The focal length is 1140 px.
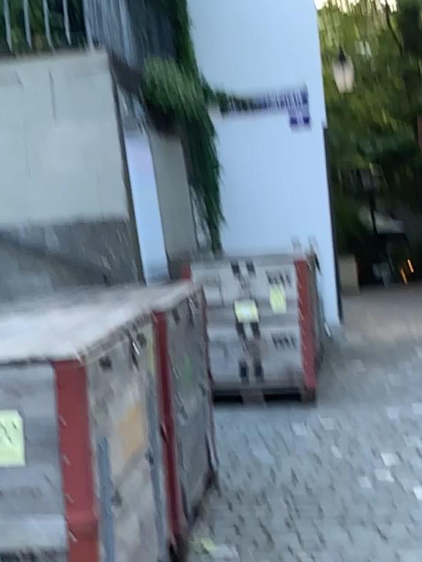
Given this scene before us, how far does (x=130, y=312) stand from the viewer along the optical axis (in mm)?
3741

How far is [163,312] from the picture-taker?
412cm

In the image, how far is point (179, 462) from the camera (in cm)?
431

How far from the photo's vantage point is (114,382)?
3496 mm

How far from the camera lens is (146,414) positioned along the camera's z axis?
383 centimetres
